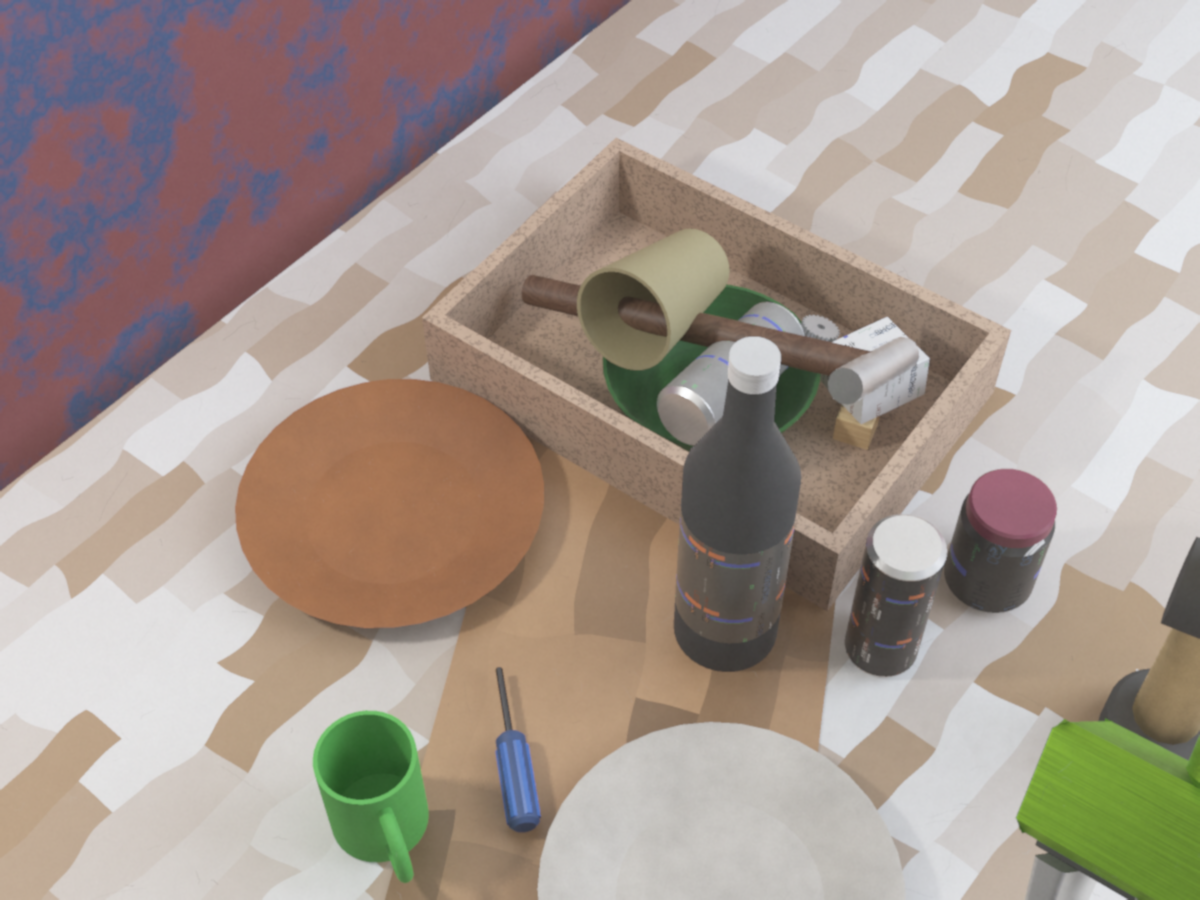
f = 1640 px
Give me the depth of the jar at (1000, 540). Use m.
1.13 m
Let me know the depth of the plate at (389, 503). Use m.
1.26 m
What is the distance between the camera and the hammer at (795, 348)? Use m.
1.22 m
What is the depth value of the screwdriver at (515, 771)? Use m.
1.10 m
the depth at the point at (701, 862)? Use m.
1.08 m
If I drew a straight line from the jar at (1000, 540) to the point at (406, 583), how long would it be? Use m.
0.43 m
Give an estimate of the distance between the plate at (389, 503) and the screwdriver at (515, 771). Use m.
0.26 m
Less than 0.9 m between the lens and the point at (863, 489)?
no
